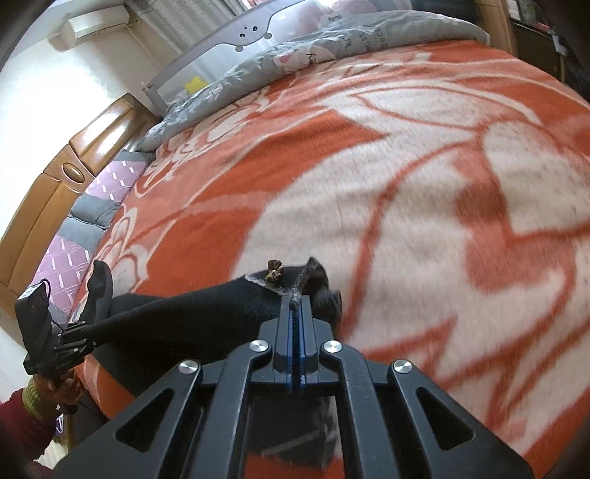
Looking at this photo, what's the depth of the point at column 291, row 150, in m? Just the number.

0.372

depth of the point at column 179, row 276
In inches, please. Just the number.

12.8

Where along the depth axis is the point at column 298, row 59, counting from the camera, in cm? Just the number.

65.8

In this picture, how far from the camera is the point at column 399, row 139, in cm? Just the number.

25.5

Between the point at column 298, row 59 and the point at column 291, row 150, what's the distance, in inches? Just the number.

24.1

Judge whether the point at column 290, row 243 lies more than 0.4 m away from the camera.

Nope.

